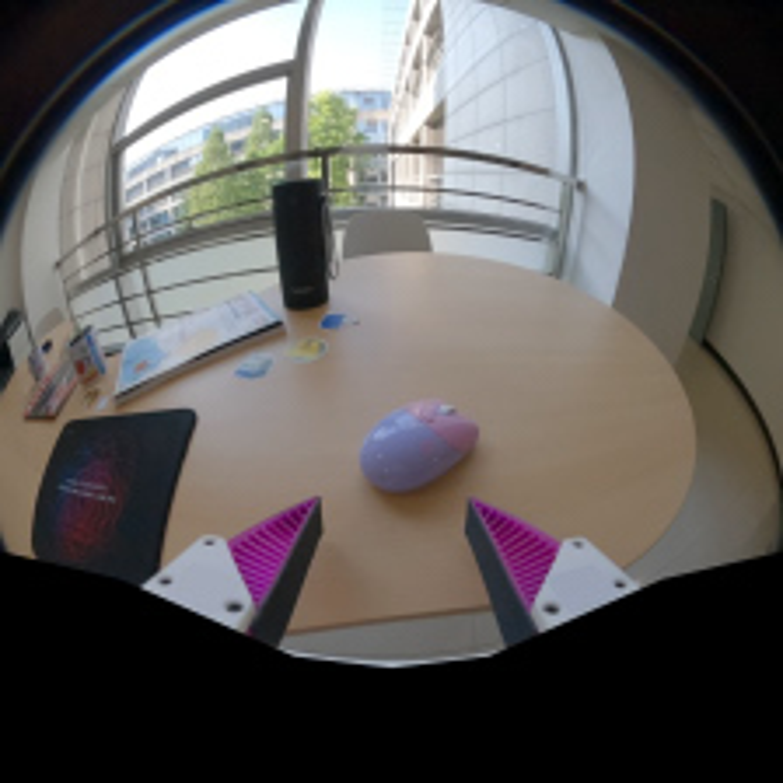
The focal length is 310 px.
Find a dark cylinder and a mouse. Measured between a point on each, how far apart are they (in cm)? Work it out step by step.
Dark cylinder: at (298, 207), depth ≈ 37.0 cm
Mouse: at (421, 442), depth ≈ 21.0 cm
Difference across the image ≈ 33.7 cm
Depth difference = 37.0 - 21.0 = 16.0 cm
Distance = √(difference across the image² + depth difference²) = √(33.7² + 16.0²) = 37.3 cm
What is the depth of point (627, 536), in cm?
16.7
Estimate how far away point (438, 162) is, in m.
1.215
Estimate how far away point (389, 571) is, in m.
0.169
